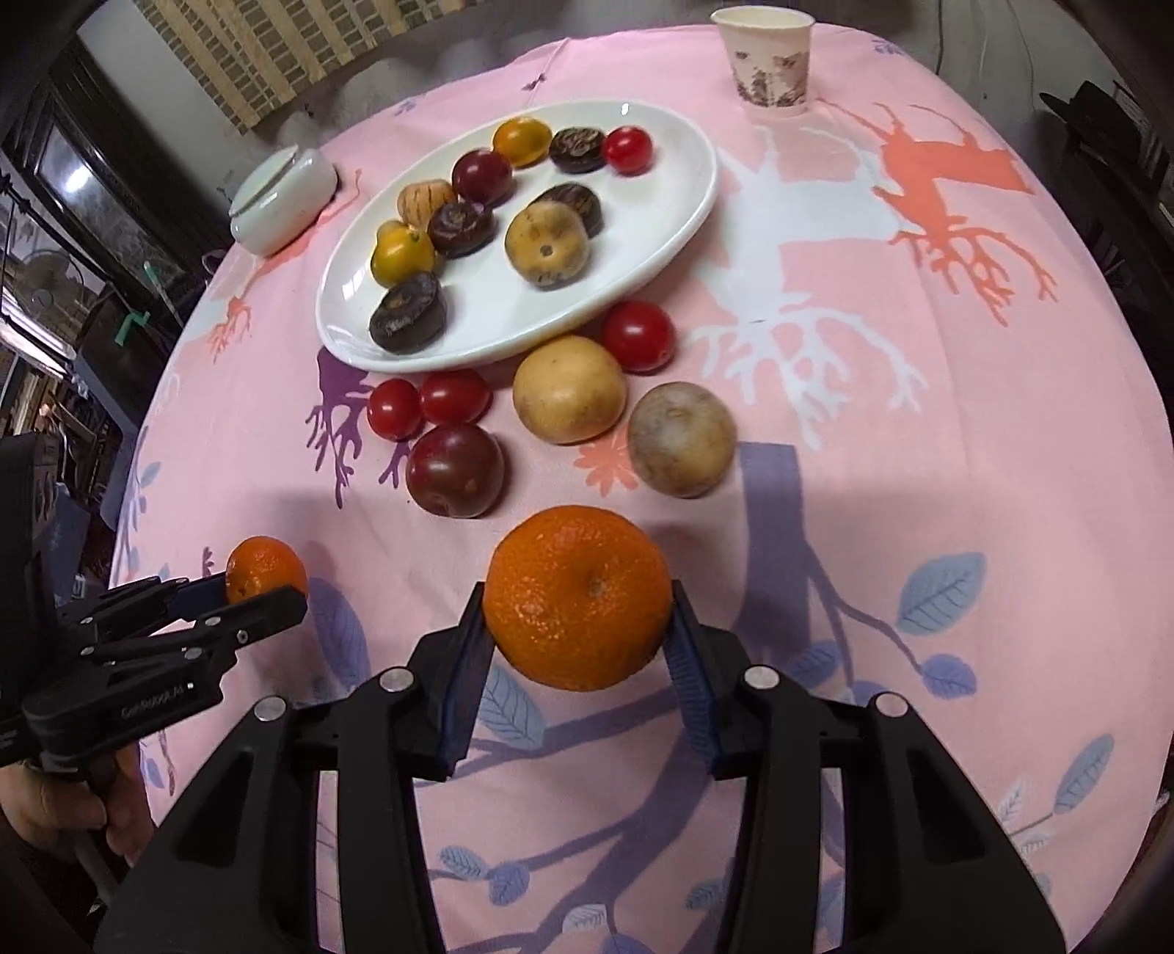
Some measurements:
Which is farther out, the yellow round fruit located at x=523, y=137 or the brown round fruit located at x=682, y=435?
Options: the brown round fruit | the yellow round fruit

the yellow round fruit

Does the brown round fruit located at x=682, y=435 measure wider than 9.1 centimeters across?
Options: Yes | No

No

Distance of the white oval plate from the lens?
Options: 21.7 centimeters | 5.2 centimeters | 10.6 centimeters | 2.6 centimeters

21.7 centimeters

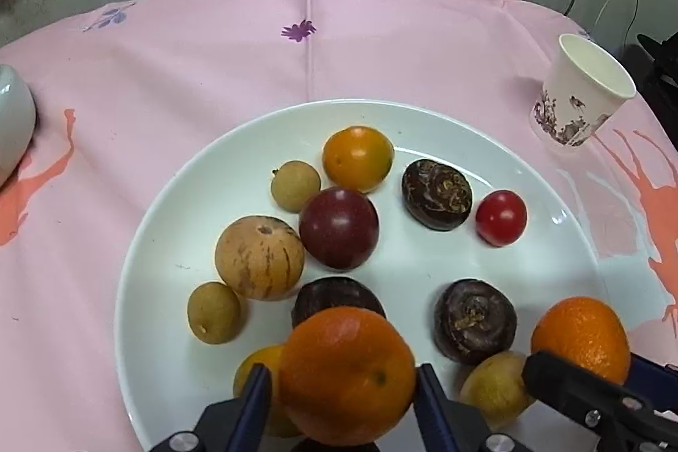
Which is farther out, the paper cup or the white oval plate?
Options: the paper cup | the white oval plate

the paper cup

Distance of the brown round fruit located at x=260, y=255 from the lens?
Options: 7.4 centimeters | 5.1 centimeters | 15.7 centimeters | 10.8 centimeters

15.7 centimeters

